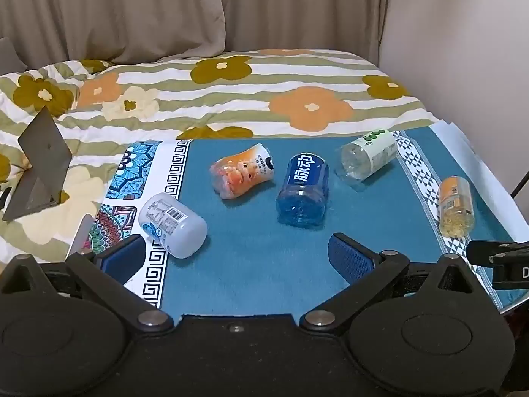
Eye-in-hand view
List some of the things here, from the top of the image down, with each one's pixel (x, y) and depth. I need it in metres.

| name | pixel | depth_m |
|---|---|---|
| white plastic bottle | [360, 158] | 0.410 |
| gray laptop | [39, 187] | 0.715 |
| blue plastic bottle | [301, 200] | 0.350 |
| white plastic bottle | [181, 231] | 0.322 |

